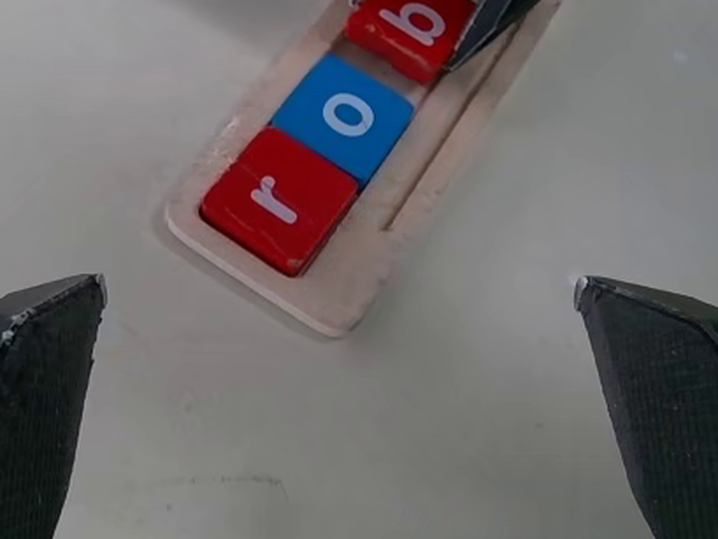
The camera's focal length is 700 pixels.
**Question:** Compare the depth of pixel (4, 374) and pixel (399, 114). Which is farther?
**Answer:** Pixel (399, 114)

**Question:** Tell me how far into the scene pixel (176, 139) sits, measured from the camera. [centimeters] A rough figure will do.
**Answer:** Roughly 19 centimetres

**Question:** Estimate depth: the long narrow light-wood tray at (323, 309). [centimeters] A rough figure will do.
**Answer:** Roughly 18 centimetres

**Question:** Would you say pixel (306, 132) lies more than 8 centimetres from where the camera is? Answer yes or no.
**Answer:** Yes

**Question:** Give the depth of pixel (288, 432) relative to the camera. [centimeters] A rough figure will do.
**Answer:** Roughly 17 centimetres

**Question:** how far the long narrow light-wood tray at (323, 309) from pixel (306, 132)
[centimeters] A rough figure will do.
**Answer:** Roughly 5 centimetres

